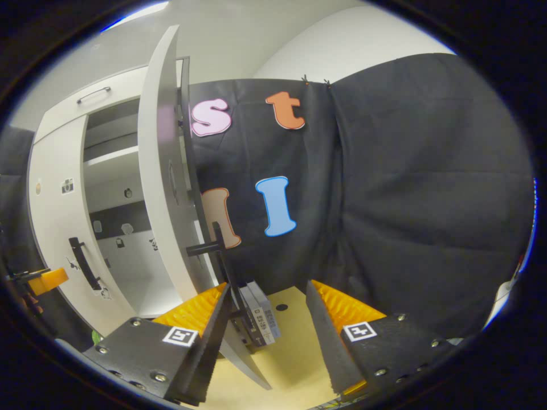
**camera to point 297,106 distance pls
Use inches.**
I'd say 43 inches.

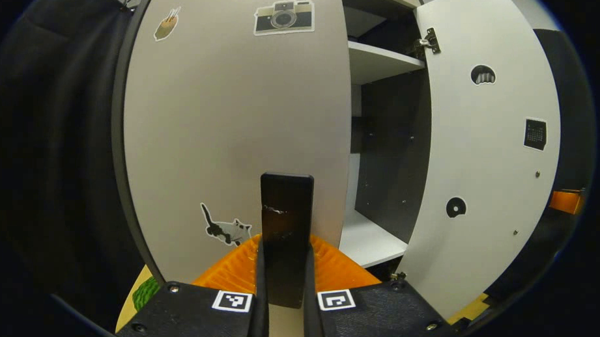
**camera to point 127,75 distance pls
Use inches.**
I'd say 6 inches.

